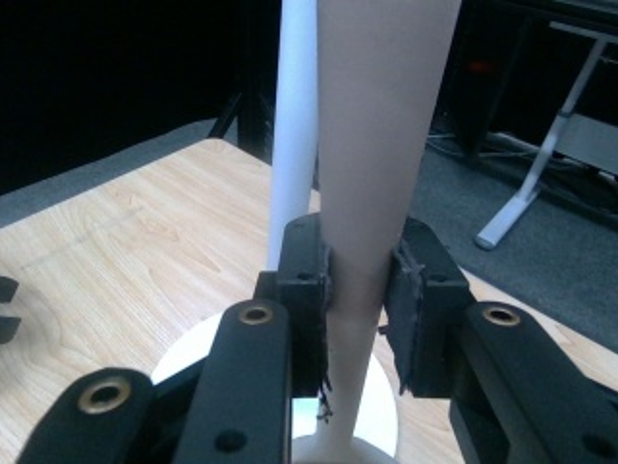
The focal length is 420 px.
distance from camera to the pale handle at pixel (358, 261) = 8.6 centimeters
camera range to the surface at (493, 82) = 167.3 centimeters
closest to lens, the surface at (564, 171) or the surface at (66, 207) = the surface at (66, 207)
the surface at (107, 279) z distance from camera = 44.7 centimeters
